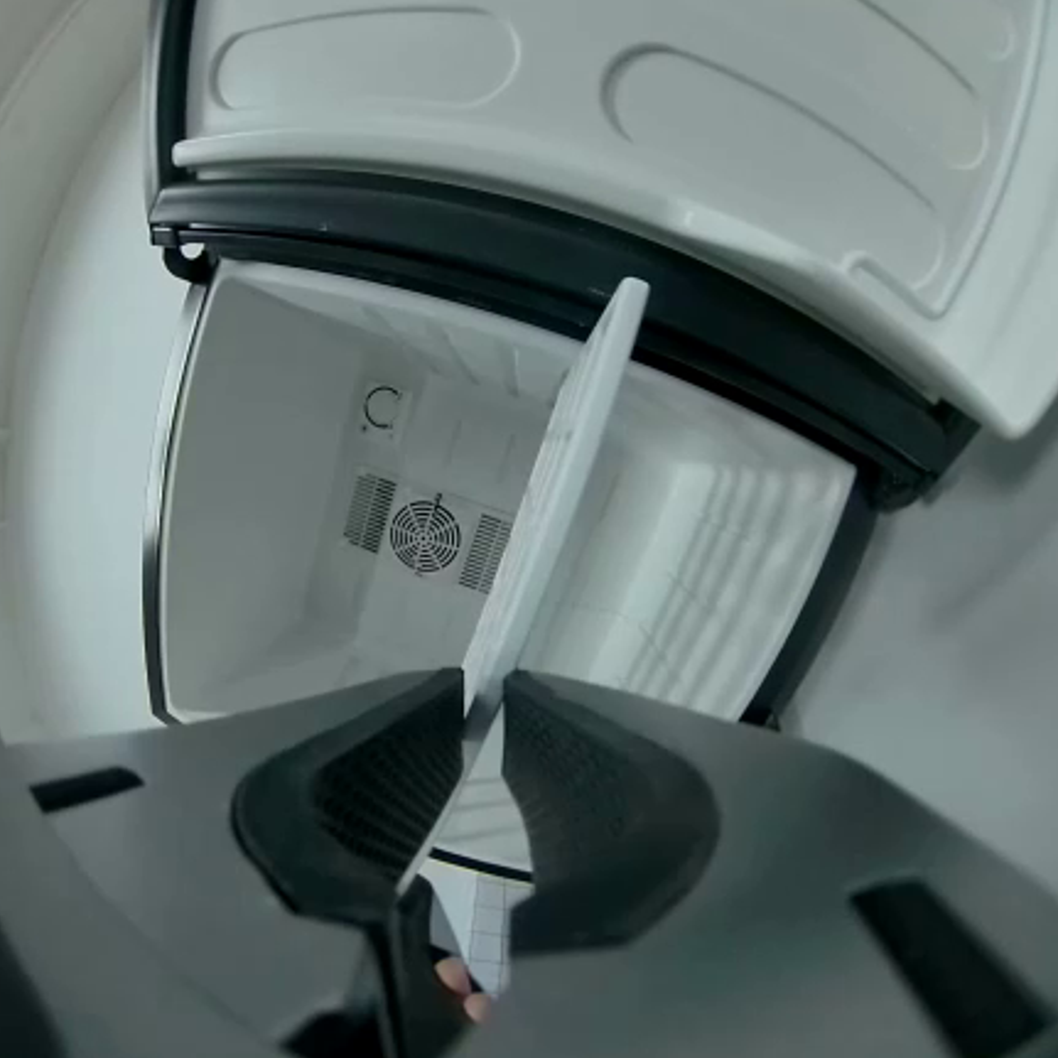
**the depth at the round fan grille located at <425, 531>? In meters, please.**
I'd say 0.417 m.

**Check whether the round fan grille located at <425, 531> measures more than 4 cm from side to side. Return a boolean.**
true

